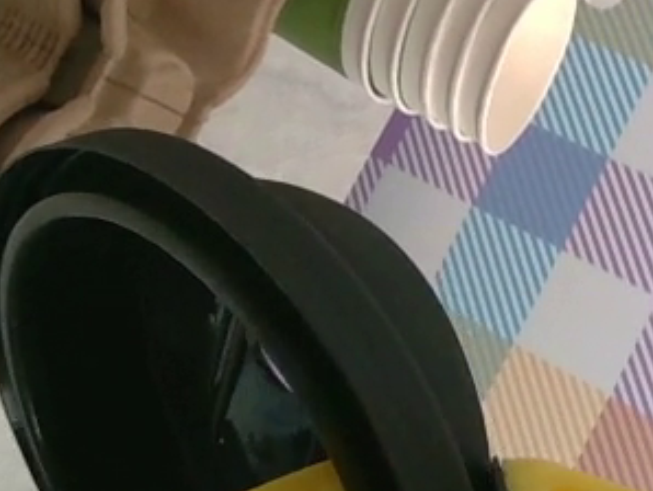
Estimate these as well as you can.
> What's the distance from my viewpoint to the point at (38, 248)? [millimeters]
It's about 118 millimeters away.
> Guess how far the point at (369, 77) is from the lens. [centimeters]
About 39.7 centimeters from the camera.
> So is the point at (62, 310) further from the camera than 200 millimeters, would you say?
No
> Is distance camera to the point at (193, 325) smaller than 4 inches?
No
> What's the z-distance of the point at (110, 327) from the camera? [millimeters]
I'd estimate 136 millimeters.
